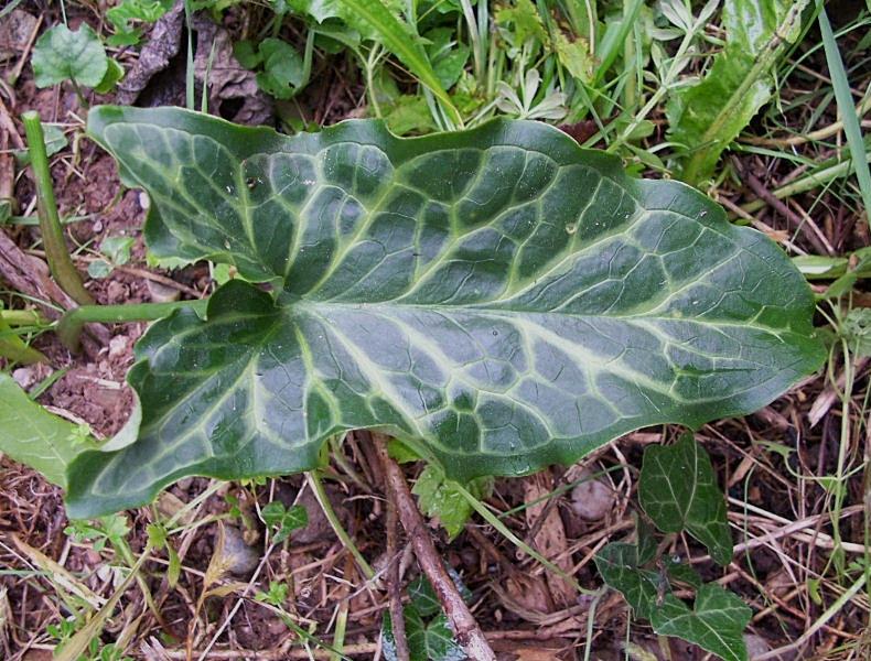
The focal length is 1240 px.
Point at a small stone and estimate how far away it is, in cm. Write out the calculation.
Location: (592, 498)
Opposite edges: (590, 473), (593, 520)
Apparent size = √((593 − 590)² + (520 − 473)²) = 47 px
Real size ≈ 1.8 cm
Depth = focal length × real size ÷ apparent size = 1240 × 1.8 ÷ 47 = 47.5 cm
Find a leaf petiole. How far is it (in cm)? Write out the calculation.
Location: (118, 316)
Opposite edges: (56, 328), (207, 301)
Apparent size = √((207 − 56)² + (328 − 301)²) = 153 px
Real size ≈ 5.3 cm
Depth = focal length × real size ÷ apparent size = 1240 × 5.3 ÷ 153 = 43.0 cm
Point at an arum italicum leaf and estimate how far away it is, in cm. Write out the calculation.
Location: (432, 300)
Opposite edges: (151, 327), (813, 305)
Apparent size = √((813 − 151)² + (327 − 305)²) = 662 px
Real size ≈ 20.6 cm
Depth = focal length × real size ÷ apparent size = 1240 × 20.6 ÷ 662 = 38.6 cm
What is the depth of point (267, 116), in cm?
48.2
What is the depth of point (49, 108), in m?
0.494
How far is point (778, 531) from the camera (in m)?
0.460
